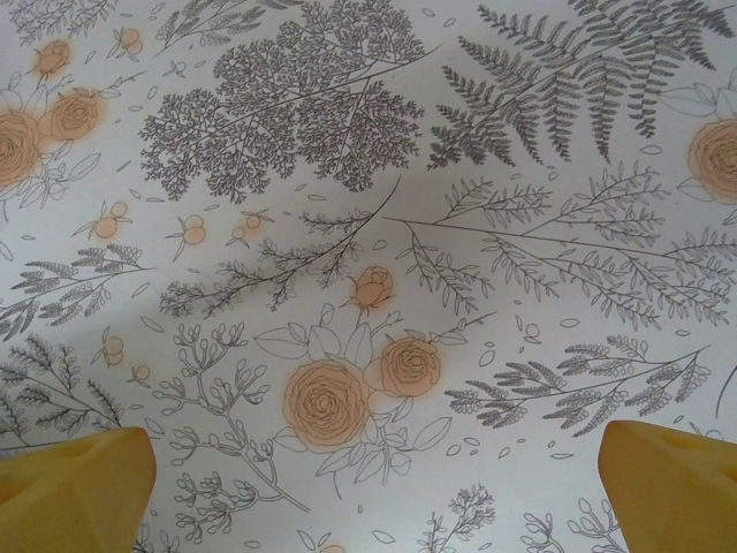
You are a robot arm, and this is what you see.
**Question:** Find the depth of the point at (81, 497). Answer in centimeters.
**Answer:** I'd estimate 7.2 centimeters.

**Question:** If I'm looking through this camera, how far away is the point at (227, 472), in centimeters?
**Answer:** The depth is 20.2 centimeters.

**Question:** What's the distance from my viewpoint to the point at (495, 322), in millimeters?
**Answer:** Estimated at 201 millimeters.

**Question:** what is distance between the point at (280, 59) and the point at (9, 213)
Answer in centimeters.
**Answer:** Just about 16.4 centimeters.

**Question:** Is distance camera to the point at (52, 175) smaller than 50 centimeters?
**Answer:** Yes

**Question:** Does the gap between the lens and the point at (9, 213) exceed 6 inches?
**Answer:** Yes

